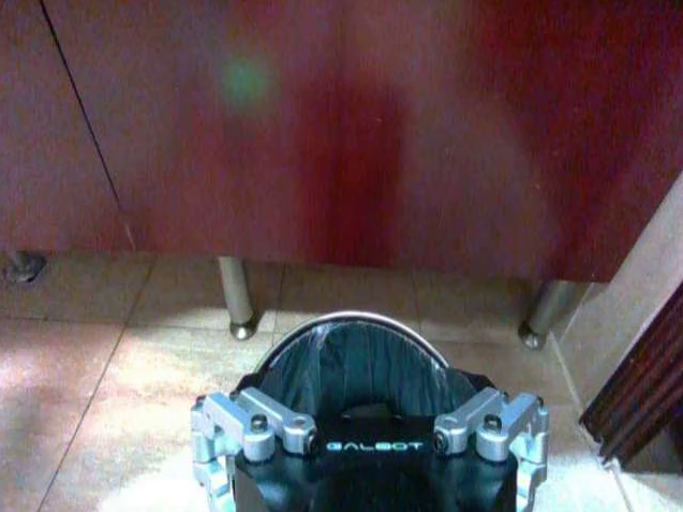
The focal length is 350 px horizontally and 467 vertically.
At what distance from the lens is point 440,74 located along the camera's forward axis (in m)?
0.390

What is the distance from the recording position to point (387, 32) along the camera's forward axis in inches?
14.53

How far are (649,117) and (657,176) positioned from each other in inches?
2.96

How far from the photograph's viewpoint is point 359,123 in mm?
422

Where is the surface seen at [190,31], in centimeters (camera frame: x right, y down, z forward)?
(-16.1, -17.9, 37.4)

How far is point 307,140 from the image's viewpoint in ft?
1.422

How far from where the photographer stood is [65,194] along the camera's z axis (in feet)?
1.584

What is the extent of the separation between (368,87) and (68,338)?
0.664 m

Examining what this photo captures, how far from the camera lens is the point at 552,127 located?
0.416 meters

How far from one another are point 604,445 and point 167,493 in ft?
2.227

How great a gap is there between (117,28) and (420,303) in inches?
23.52

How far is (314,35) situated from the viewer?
373mm

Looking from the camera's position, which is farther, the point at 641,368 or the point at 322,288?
the point at 322,288

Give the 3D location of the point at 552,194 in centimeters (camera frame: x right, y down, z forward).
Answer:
(28.2, -6.1, 46.4)

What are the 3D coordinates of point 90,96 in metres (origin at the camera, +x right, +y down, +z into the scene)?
(-0.295, -0.141, 0.412)

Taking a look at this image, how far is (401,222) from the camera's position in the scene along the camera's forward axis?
0.493 meters

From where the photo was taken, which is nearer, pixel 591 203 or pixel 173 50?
pixel 173 50

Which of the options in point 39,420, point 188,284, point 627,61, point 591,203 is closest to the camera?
point 627,61

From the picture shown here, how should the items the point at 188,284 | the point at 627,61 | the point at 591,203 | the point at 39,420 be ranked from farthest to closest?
the point at 188,284 > the point at 39,420 > the point at 591,203 > the point at 627,61

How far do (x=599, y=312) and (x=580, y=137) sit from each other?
0.870 feet

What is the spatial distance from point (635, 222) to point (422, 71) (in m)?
0.354

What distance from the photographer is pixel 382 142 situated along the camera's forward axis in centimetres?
43.3

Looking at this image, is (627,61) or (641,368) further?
(641,368)
